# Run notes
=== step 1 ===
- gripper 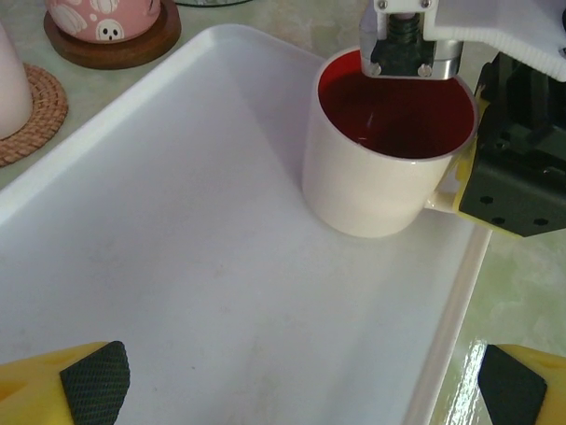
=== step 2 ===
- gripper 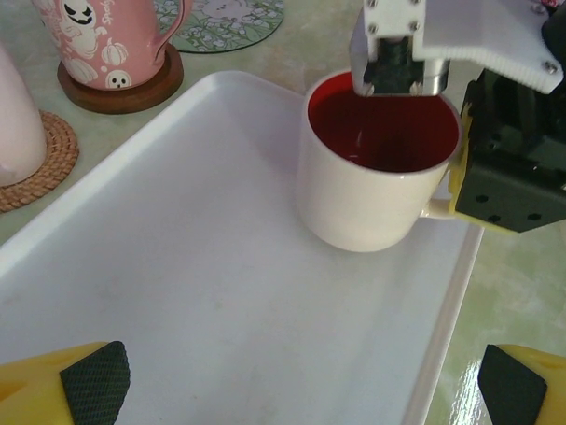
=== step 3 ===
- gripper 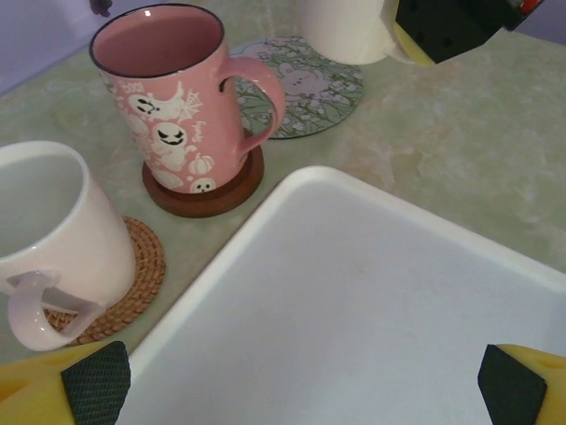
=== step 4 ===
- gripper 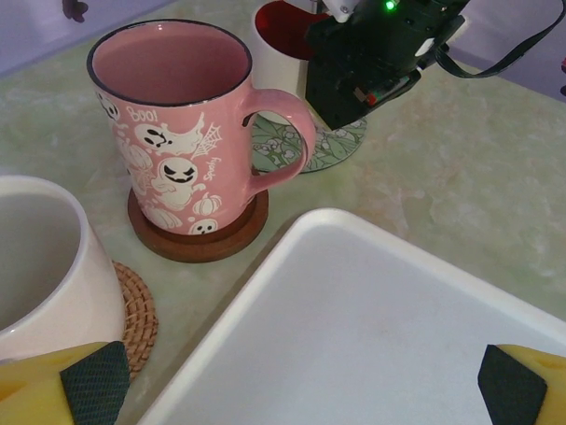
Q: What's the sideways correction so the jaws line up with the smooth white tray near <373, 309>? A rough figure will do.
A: 5 cm right.
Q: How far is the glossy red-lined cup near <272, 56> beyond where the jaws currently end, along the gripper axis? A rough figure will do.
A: 26 cm.
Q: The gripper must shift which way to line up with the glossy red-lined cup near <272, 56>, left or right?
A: Left.
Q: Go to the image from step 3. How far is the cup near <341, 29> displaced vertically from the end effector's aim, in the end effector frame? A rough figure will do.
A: 7 cm up.
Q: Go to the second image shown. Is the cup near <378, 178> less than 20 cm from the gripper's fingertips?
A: Yes.
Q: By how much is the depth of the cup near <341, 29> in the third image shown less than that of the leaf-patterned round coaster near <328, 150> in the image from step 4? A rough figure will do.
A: 11 cm.
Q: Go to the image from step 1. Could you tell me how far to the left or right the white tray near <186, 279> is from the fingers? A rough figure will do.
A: 7 cm left.
